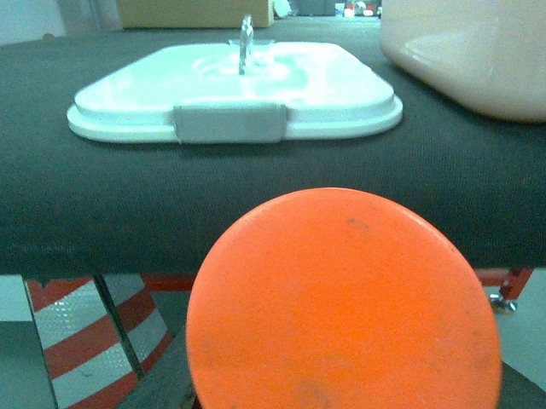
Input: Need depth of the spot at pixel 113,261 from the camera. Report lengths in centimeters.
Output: 19.7 cm
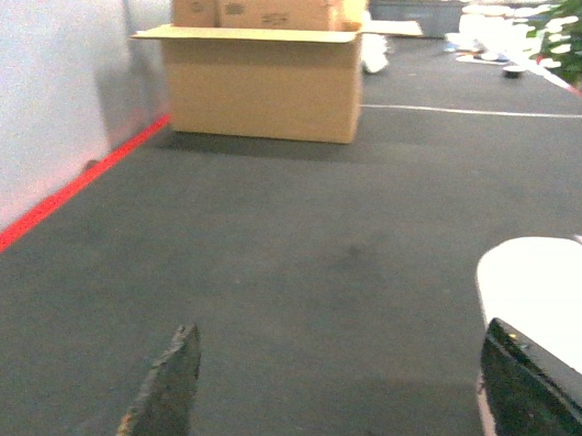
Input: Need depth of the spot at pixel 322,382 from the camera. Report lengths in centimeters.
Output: 44.3 cm
